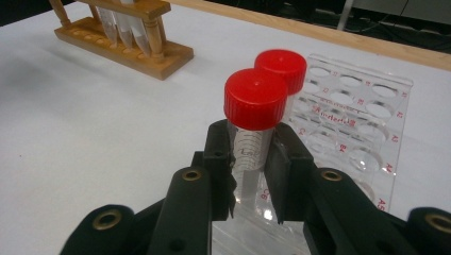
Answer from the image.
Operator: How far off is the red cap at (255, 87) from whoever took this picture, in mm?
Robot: 62 mm
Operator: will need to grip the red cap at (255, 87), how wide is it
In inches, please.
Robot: 0.6 in
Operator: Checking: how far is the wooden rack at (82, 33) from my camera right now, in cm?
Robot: 36.9 cm
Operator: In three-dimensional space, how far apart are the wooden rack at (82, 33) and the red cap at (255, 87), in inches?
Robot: 16.2 in
